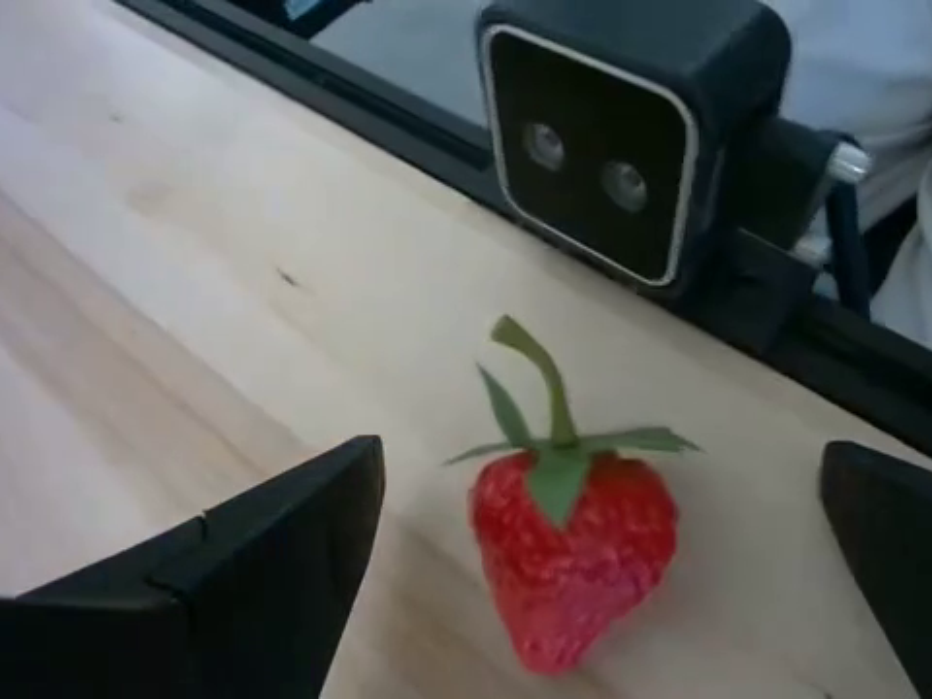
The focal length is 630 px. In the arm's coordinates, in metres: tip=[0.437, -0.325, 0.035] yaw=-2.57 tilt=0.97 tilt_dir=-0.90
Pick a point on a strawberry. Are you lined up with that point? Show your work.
Strawberry: at (573, 554)
Going straight down, the gripper lands at: (607, 464)
Gap right in the picture ≈ -0.004 m
Gap up in the picture ≈ -0.021 m
Picture right, in the arm's axes = (cos(yaw), sin(yaw)) = (cos(-2.57), sin(-2.57)) = (-0.841, -0.541)
Picture up, in the arm's axes = (-sin(yaw), cos(yaw)) = (0.541, -0.841)
Move = gap right × picture right + gap up × picture up = -0.004 × (-0.841, -0.541) + (-0.021) × (0.541, -0.841) = (-0.008, 0.020) m
Target = tip + move = (0.437, -0.325) + (-0.008, 0.020) = (0.429, -0.305) m
Distance to move = √((-0.008)² + 0.020²) = 0.022 m
Lined up (within 0.02 m)? 0.022 ≥ 0.02, so no
